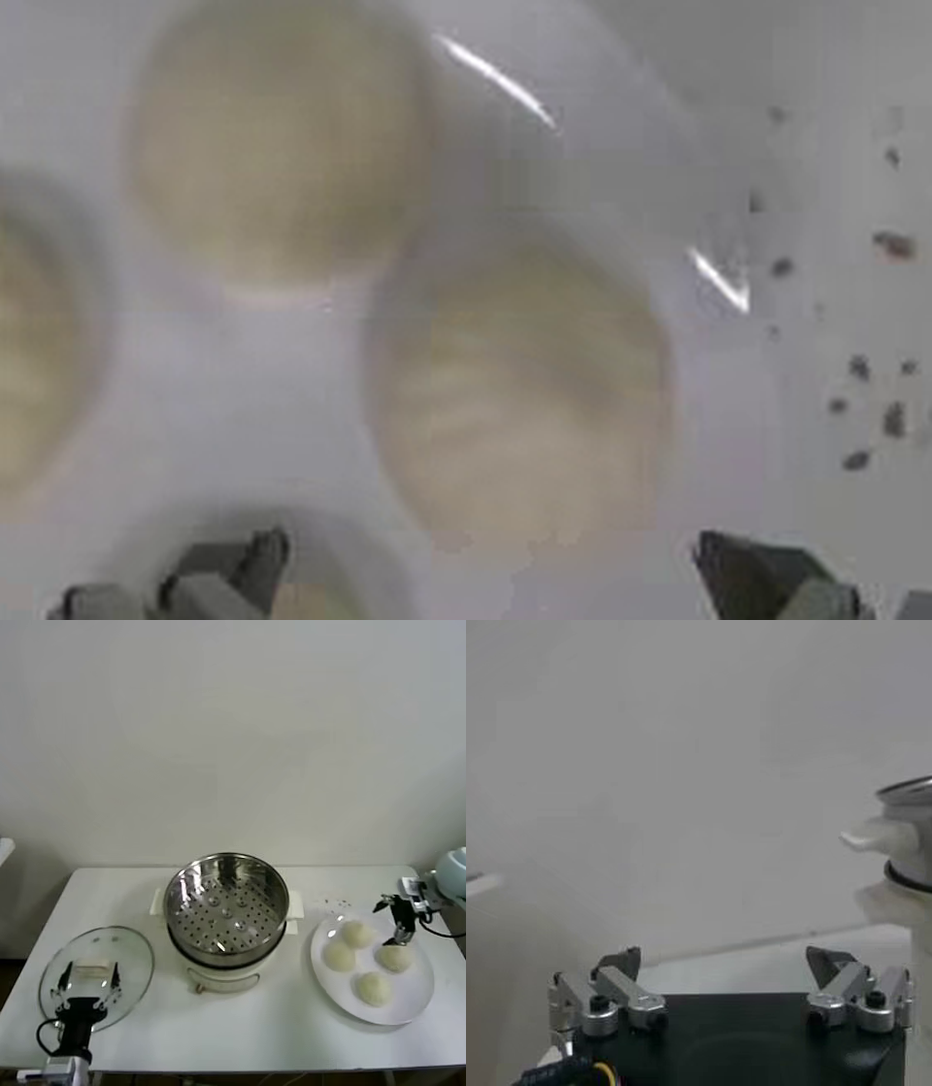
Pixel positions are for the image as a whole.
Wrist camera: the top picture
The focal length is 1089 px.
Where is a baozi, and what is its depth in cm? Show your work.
Position in the image: (519, 386)
Endpoints: (396, 482), (657, 326)
Apparent span = sqrt((657 - 396)^2 + (482 - 326)^2) = 304 px
True span: about 8.8 cm
Depth = focal length * true span / apparent span = 1089 * 8.8 / 304 = 31.5 cm
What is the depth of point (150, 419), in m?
0.29
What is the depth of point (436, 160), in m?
0.31
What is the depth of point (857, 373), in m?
0.34
